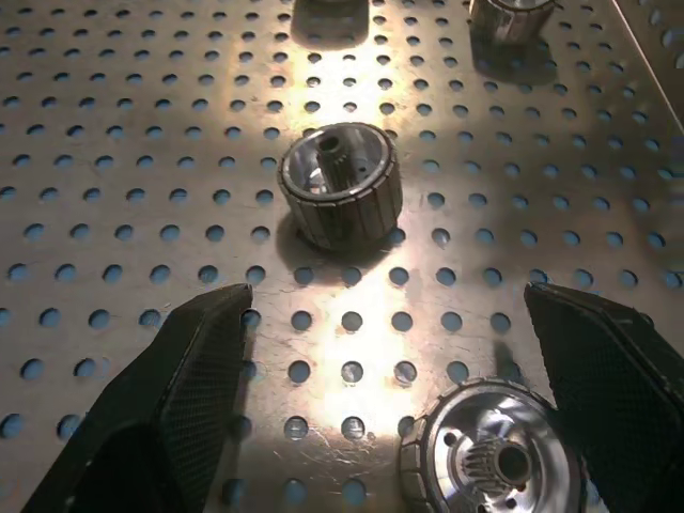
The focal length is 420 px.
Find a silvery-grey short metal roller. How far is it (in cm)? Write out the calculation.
Position in the image: (338, 175)
Endpoints: (319, 128), (372, 241)
Span in the image = sqrt((372 - 319)^2 + (241 - 128)^2) = 125 px
True span ≈ 3.7 cm
Distance from the camera = focal length * true span / span in the image = 420 * 3.7 / 125 = 12.4 cm
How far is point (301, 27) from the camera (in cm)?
18.8
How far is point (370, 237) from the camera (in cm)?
12.5
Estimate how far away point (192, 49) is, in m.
0.178
